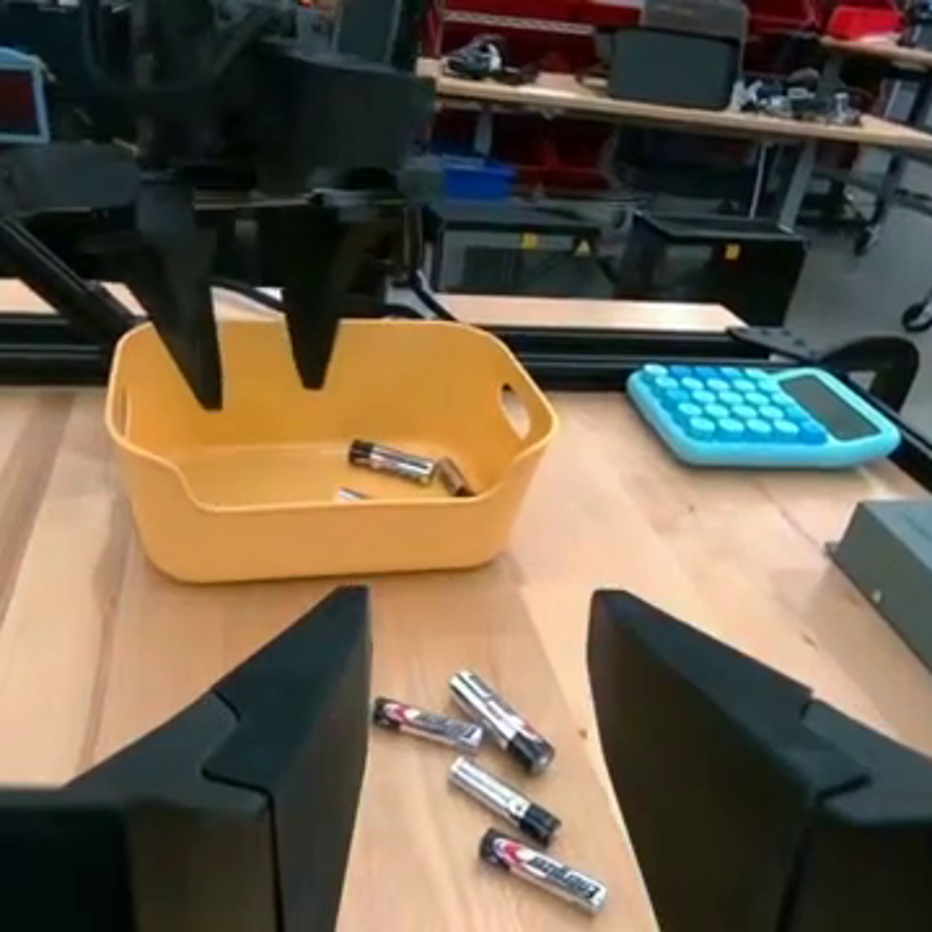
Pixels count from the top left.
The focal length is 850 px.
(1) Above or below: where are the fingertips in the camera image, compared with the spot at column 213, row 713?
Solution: The fingertips appear above the spot at column 213, row 713 in the camera image.
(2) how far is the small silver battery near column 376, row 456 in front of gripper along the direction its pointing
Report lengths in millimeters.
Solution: 355 millimeters along the approach axis.
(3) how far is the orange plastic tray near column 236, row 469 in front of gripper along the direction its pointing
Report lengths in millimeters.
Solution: 341 millimeters along the approach axis.
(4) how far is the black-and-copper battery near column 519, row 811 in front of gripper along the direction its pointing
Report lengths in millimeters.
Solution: 137 millimeters along the approach axis.
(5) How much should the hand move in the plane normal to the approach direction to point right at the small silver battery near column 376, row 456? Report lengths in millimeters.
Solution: Aligning the claw with the small silver battery near column 376, row 456 in the gripper frame takes 26 millimeters left and 106 millimeters down.
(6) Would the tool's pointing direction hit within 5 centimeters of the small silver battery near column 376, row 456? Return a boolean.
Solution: false
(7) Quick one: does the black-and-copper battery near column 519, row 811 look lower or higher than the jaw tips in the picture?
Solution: The black-and-copper battery near column 519, row 811 is lower in the picture.
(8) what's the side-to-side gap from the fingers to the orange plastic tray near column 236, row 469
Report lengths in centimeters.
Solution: For the orange plastic tray near column 236, row 469: 10 centimeters left.
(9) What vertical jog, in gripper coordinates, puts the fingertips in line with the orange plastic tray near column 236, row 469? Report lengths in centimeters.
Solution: The up/down move of the end effector in its own frame that lines it up with the orange plastic tray near column 236, row 469 is 11 centimeters down.
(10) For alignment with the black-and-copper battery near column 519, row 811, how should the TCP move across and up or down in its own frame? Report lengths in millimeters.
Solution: To line the gripper up with the black-and-copper battery near column 519, row 811 in its own frame, it should move 30 millimeters right and 160 millimeters down.
